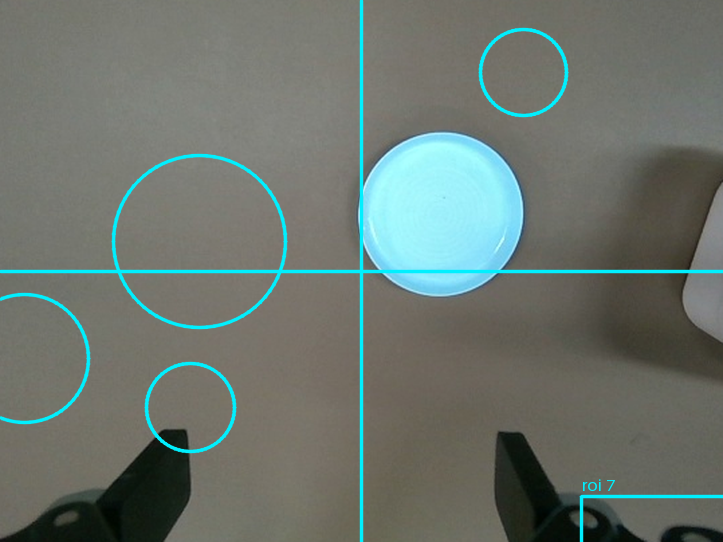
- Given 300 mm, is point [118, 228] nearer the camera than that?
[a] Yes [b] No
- [b]
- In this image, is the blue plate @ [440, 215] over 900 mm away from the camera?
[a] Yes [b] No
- [b]
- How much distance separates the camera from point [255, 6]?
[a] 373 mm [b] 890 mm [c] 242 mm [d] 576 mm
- [d]
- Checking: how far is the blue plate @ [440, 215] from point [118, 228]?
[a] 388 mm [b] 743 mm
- [a]
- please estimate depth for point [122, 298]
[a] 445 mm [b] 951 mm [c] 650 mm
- [c]
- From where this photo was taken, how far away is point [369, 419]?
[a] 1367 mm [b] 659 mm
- [b]
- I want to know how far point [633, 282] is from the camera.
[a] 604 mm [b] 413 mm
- [a]
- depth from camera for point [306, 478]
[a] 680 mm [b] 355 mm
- [a]
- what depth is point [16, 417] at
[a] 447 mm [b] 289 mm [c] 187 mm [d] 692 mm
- [d]
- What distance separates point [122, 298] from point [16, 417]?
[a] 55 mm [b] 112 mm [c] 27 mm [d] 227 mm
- [d]
